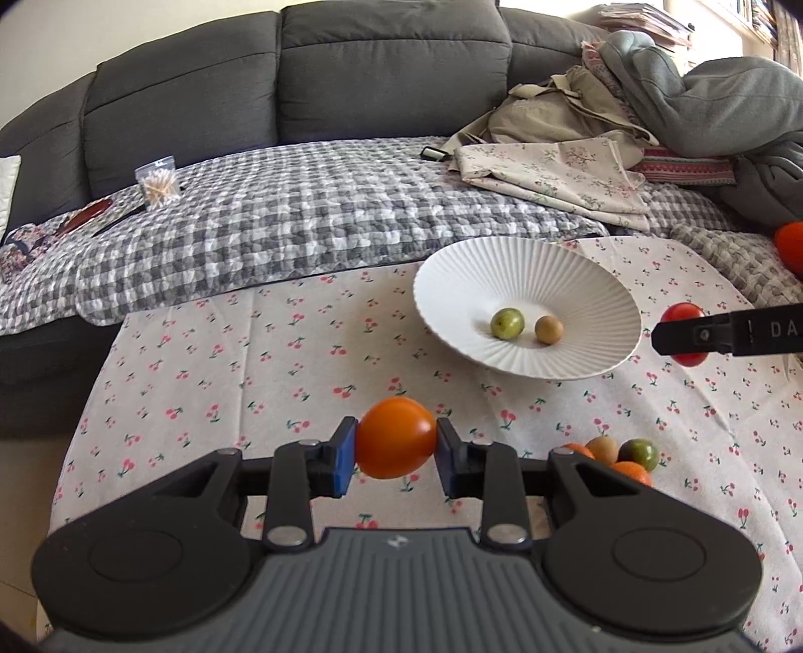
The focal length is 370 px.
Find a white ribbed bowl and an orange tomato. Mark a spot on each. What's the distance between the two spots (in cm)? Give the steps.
White ribbed bowl: pixel (475, 277), depth ≈ 36.9 cm
Orange tomato: pixel (394, 443), depth ≈ 13.5 cm
Gap in the image plane ≈ 12.8 cm
Depth gap = 36.9 - 13.5 = 23.4 cm
Distance = √(gap in the image plane² + depth gap²) = √(12.8² + 23.4²) = 26.7 cm
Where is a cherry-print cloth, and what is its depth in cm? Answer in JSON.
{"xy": [255, 370], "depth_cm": 31.2}
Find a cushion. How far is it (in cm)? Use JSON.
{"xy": [389, 69], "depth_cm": 70.8}
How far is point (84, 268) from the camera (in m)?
0.376
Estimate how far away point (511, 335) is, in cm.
31.1
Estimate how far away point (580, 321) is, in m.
0.326
